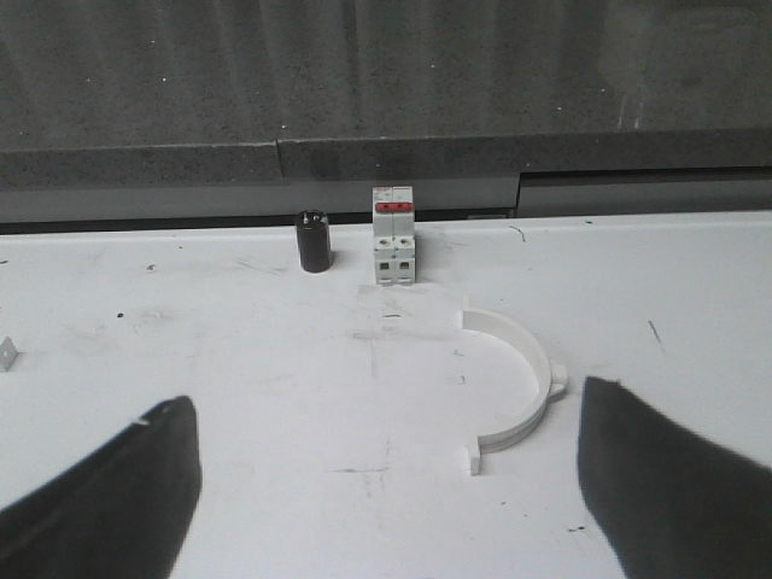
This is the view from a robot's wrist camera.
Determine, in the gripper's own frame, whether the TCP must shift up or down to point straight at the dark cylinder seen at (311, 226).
Down.

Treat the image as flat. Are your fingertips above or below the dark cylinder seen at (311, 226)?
Below.

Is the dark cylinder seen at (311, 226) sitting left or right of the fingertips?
Left.

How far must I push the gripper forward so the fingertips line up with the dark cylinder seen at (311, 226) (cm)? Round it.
40 centimetres.

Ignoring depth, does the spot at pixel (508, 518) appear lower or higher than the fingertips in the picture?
Lower.

